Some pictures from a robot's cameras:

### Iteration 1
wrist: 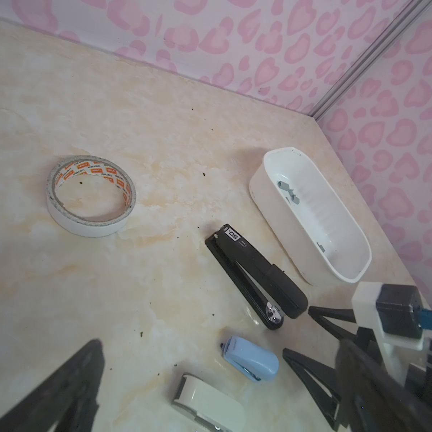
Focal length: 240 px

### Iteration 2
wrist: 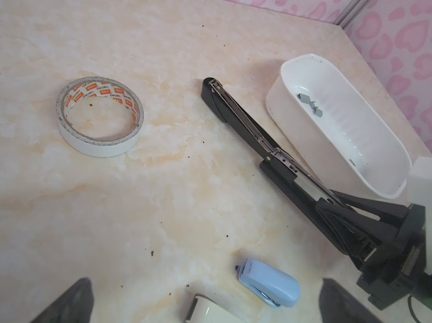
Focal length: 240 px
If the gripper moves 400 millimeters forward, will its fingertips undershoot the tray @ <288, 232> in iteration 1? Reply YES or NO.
NO.
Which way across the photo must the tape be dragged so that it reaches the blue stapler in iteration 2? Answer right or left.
Right.
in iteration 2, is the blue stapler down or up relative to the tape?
Down.
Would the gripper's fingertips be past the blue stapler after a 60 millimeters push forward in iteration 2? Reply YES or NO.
NO.
